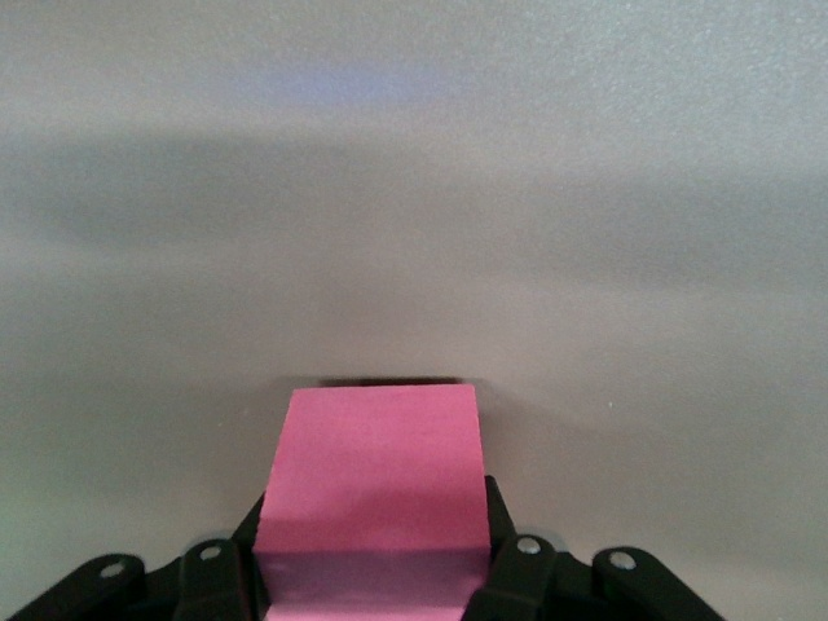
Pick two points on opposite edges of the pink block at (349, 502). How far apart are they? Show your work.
Real size ≈ 5.4 cm
Opposite edges: (264, 502), (485, 502)
Apparent size = 485 - 264 = 221 px
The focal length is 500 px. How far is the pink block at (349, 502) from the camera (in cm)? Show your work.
Depth = focal length * real size / apparent size = 500 * 5.4 / 221 = 12.2 cm
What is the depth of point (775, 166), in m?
0.141
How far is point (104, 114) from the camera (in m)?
0.150
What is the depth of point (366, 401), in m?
0.150
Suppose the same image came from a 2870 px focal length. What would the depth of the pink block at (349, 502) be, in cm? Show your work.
Depth = focal length * real size / apparent size = 2870 * 5.4 / 221 = 70.1 cm
